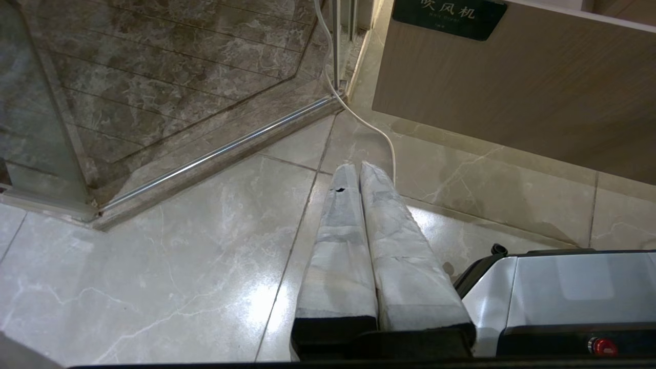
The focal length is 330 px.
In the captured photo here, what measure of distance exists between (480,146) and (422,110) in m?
0.302

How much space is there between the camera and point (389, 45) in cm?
38.2

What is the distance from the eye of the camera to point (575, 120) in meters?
0.413

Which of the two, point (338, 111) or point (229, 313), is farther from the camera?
point (338, 111)

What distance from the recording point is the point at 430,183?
0.713 m

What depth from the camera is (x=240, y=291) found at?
0.657 metres

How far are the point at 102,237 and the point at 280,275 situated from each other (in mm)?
378

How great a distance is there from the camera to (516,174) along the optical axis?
0.718 meters

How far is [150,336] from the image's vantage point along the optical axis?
2.097 ft

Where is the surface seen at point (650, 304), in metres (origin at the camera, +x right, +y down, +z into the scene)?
(0.418, 0.150, 0.426)

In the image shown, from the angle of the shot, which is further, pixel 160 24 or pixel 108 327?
pixel 160 24

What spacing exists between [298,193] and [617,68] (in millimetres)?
532

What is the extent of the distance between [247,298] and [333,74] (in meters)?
0.492

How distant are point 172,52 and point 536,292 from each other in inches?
33.61

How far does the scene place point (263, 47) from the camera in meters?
0.776

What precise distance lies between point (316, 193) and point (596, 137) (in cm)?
47.2

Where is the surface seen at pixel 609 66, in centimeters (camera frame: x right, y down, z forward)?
(27.2, -11.8, 31.7)

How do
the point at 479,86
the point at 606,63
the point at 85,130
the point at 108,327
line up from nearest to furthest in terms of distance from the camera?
the point at 606,63 < the point at 479,86 < the point at 108,327 < the point at 85,130

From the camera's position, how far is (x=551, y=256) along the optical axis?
1.429 feet

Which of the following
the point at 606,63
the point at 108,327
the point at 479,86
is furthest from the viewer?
the point at 108,327

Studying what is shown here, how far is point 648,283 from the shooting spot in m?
0.432

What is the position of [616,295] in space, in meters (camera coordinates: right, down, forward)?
(0.378, 0.140, 0.427)

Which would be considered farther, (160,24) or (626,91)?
(160,24)
